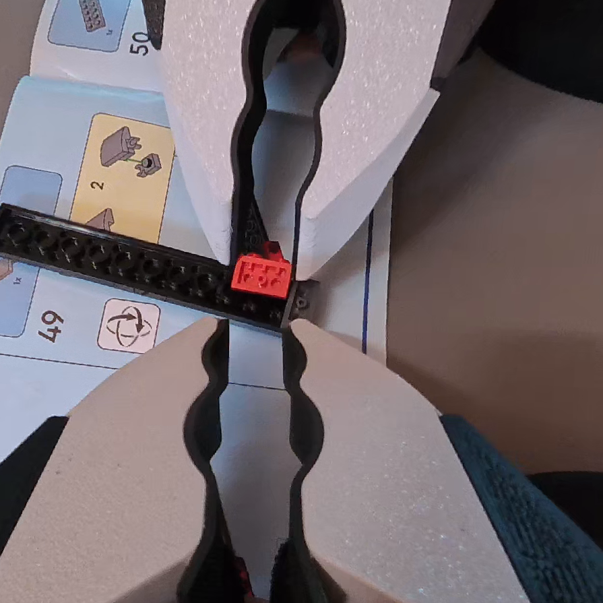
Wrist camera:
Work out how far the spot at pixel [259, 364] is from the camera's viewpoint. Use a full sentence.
Looking through the camera, the spot at pixel [259, 364] is about 0.156 m away.
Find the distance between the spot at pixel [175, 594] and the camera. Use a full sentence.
Along the camera's viewing axis, the spot at pixel [175, 594] is 0.063 m out.
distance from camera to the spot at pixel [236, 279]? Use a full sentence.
The spot at pixel [236, 279] sits 0.153 m from the camera.
